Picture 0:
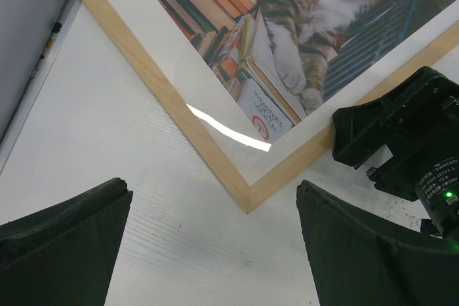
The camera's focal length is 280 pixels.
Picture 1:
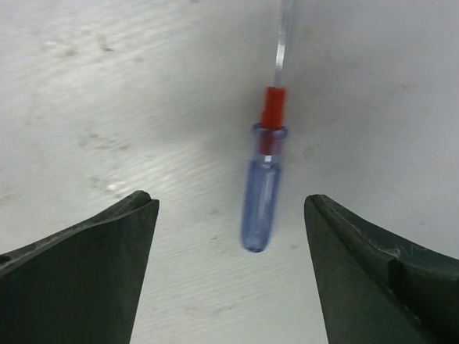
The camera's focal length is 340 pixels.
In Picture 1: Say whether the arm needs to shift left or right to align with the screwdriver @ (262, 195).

right

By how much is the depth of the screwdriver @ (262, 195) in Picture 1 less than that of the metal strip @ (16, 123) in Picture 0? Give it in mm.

95 mm

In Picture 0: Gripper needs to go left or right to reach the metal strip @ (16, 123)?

left

